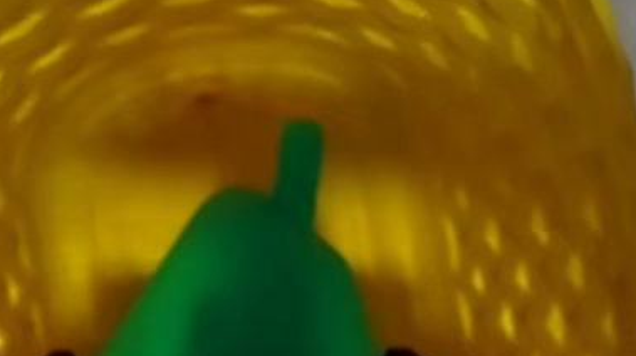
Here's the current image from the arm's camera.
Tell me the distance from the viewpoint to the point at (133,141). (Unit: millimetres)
Close to 212 millimetres.

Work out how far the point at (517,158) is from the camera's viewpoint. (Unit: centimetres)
Around 17.6 centimetres.

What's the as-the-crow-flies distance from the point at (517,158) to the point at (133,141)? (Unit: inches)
roughly 4.8 inches

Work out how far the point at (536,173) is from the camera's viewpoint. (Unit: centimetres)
It's 17.0 centimetres away.

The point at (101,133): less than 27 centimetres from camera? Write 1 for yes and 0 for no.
1

